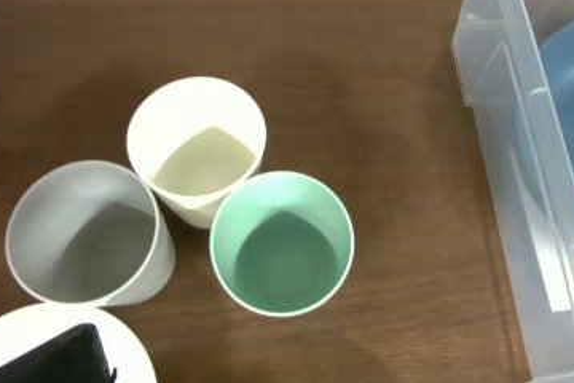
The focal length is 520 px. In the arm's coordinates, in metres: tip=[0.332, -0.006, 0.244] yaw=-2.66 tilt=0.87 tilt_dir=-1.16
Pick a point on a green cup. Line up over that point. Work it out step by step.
Green cup: pixel (283, 236)
Spot straight below the gripper: (324, 378)
Error right in the picture ≈ -0.031 m
Error up in the picture ≈ 0.088 m
Picture right, in the arm's axes = (cos(yaw), sin(yaw)) = (cos(-2.66), sin(-2.66)) = (-0.886, -0.463)
Picture up, in the arm's axes = (-sin(yaw), cos(yaw)) = (0.463, -0.886)
Move = error right × picture right + error up × picture up = -0.031 × (-0.886, -0.463) + 0.088 × (0.463, -0.886) = (0.068, -0.064) m
Target = tip + move = (0.332, -0.006) + (0.068, -0.064) = (0.400, -0.070) m
Distance to move = √(0.068² + (-0.064)²) = 0.093 m
Lined up to begin with (within 0.02 m)? 0.093 ≥ 0.02, so no
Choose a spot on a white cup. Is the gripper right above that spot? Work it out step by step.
White cup: pixel (196, 126)
Spot straight below the gripper: (324, 378)
Error right in the picture ≈ -0.090 m
Error up in the picture ≈ 0.152 m
Picture right, in the arm's axes = (cos(yaw), sin(yaw)) = (cos(-2.66), sin(-2.66)) = (-0.886, -0.463)
Picture up, in the arm's axes = (-sin(yaw), cos(yaw)) = (0.463, -0.886)
Move = error right × picture right + error up × picture up = -0.090 × (-0.886, -0.463) + 0.152 × (0.463, -0.886) = (0.150, -0.093) m
Target = tip + move = (0.332, -0.006) + (0.150, -0.093) = (0.482, -0.099) m
Distance to move = √(0.150² + (-0.093)²) = 0.176 m
Lined up (within 0.02 m)? 0.176 ≥ 0.02, so no
